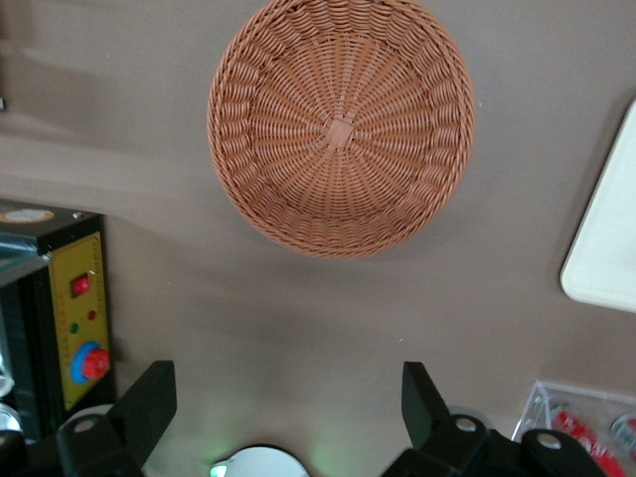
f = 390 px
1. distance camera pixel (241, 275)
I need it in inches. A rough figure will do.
roughly 22 inches
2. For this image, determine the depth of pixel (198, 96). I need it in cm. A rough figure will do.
roughly 48 centimeters
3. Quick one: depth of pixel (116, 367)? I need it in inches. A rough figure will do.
roughly 25 inches
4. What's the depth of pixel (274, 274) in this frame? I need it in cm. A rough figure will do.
roughly 54 centimeters
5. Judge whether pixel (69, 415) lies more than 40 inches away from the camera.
no
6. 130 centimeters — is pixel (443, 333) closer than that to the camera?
yes
